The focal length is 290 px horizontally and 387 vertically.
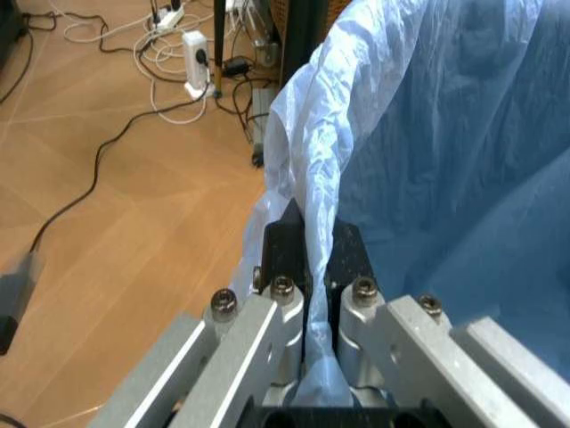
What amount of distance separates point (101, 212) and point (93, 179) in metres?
0.113

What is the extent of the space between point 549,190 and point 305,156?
15.4cm

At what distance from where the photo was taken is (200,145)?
929 millimetres

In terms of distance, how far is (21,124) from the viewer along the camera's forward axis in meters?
0.927

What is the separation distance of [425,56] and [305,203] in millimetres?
98

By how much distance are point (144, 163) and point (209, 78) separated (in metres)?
0.368

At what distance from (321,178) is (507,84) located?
0.123 meters

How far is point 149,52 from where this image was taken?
1.247 meters

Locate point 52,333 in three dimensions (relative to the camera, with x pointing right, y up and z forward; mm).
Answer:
(-470, -180, 580)

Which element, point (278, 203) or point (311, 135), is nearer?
point (311, 135)

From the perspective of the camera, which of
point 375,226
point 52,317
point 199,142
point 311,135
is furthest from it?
point 199,142

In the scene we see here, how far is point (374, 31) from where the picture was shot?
0.119 m

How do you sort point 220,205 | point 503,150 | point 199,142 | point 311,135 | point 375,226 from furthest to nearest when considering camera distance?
1. point 199,142
2. point 220,205
3. point 375,226
4. point 503,150
5. point 311,135

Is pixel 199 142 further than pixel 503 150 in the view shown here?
Yes

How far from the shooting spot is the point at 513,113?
0.509ft

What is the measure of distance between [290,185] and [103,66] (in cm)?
135.0

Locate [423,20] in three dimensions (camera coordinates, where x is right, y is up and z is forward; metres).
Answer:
(0.066, 0.069, 0.136)

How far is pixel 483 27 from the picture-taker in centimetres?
13.8

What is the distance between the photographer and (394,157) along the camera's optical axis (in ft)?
0.588

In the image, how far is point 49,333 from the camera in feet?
1.907

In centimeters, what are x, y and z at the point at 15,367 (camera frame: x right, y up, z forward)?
(-50.8, -21.5, 54.2)

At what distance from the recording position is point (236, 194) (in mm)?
825

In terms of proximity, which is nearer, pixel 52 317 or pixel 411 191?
pixel 411 191
